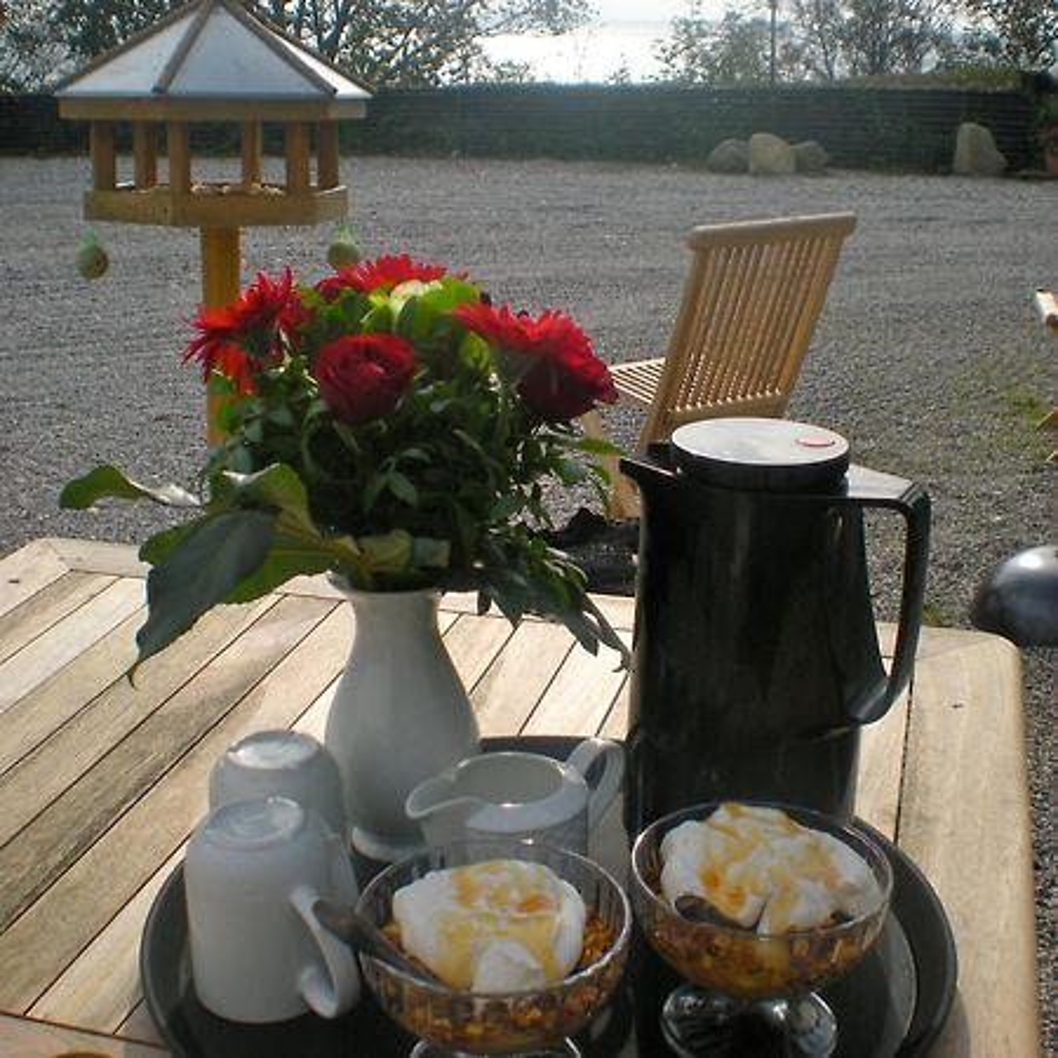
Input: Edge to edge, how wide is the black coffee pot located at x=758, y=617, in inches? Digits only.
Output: 6.0
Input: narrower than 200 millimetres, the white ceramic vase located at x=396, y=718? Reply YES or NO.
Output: YES
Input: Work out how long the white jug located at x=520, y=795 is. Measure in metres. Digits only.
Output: 0.115
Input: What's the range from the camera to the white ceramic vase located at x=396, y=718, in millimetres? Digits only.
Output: 1258
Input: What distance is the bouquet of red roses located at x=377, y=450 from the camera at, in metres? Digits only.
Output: 1.186
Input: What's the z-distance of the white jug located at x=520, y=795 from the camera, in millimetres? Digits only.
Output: 1214
